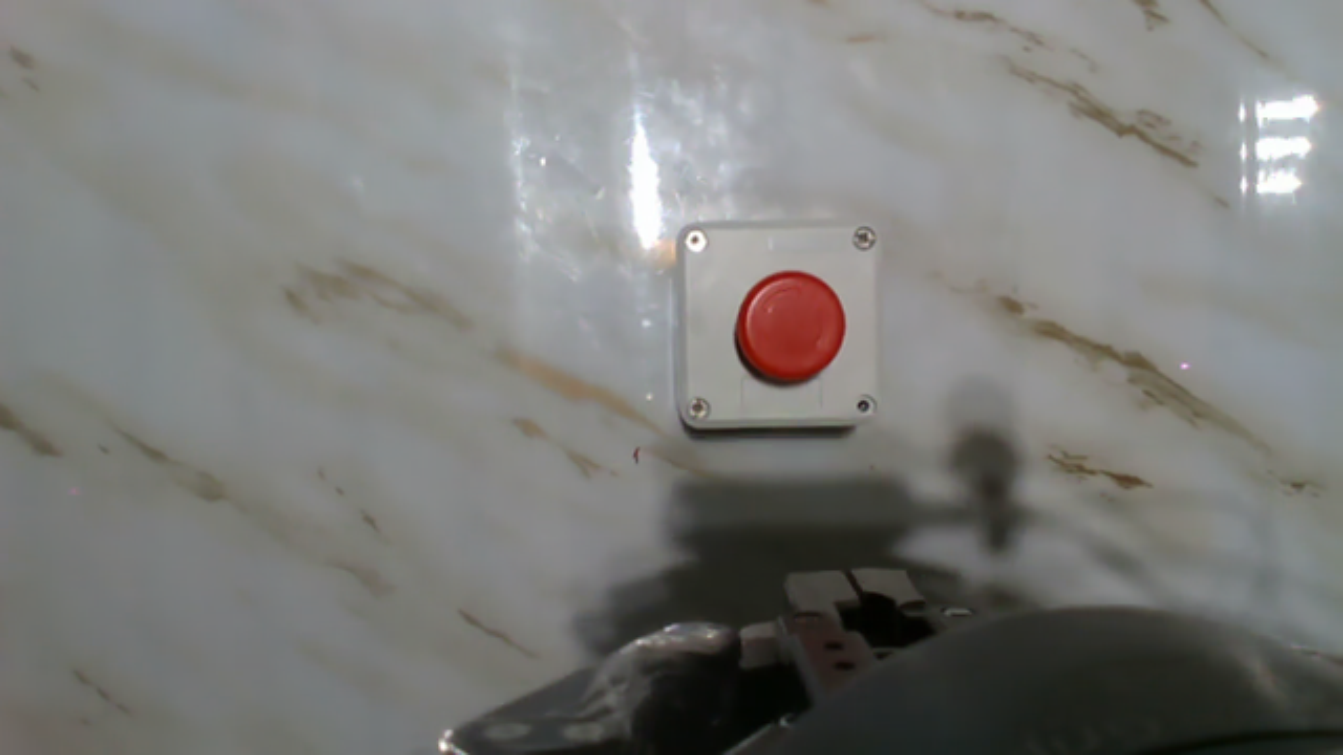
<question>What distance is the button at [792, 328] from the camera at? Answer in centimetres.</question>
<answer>About 30.4 cm</answer>
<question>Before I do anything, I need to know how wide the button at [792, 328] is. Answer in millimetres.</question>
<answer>About 34 mm</answer>
